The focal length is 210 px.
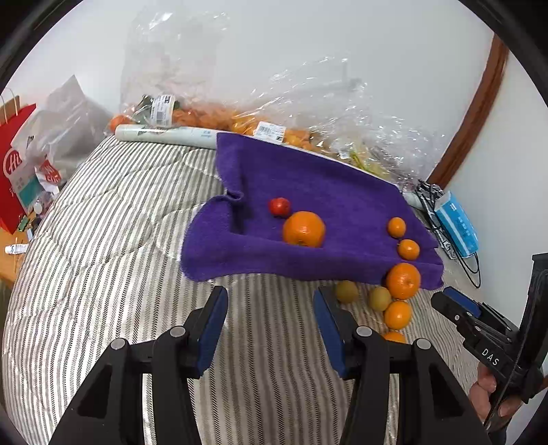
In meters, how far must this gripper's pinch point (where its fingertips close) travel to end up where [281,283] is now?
0.071

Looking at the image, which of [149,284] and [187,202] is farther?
[187,202]

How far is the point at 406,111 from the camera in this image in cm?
41.7

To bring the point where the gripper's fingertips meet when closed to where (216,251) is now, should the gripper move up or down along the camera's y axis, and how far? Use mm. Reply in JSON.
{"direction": "up", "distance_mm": 23}

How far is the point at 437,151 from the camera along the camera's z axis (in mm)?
521

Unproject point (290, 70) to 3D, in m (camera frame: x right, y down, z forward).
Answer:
(0.039, -0.322, 0.309)

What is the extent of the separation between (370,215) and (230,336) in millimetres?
286

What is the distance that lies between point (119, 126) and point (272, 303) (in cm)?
37.4

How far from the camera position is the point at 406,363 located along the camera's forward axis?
59 millimetres

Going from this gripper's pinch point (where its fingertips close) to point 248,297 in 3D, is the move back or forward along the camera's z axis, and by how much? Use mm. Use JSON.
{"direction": "forward", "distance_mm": 50}

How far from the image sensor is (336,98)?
14.35 inches

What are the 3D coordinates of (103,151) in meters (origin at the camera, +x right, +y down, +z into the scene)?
(-0.282, -0.147, 0.250)

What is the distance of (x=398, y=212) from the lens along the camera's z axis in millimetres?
348

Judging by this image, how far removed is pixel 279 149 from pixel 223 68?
0.209 metres

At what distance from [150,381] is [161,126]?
1.109ft

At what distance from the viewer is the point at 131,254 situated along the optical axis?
0.554 feet

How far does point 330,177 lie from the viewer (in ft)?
1.136

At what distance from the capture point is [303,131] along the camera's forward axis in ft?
1.266

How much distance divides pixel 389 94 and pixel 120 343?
2.094 ft

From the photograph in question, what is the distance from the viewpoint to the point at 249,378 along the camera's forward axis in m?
0.134

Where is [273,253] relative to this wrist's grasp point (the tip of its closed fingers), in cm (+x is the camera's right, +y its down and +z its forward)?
(0.3, -2.1, 5.2)

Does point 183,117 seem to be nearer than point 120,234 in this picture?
No

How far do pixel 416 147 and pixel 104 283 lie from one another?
0.591 m

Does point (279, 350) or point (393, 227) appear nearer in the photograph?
point (279, 350)

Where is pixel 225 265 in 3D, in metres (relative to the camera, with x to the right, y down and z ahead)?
(-0.039, 0.024, 0.179)

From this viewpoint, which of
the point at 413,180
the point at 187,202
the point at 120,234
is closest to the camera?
the point at 120,234

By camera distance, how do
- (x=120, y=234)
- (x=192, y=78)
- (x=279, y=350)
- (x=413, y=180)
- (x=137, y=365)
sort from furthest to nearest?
(x=413, y=180), (x=192, y=78), (x=120, y=234), (x=279, y=350), (x=137, y=365)
